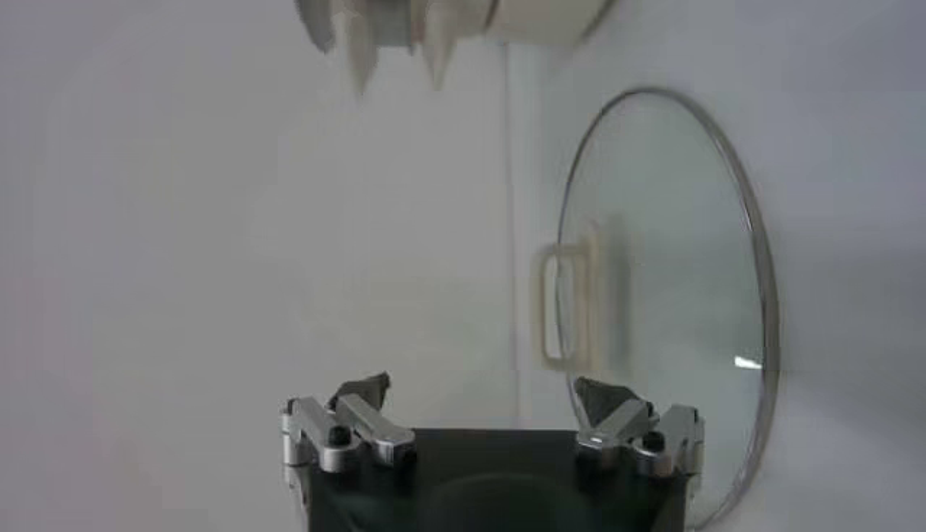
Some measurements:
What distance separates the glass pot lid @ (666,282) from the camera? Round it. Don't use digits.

twelve inches

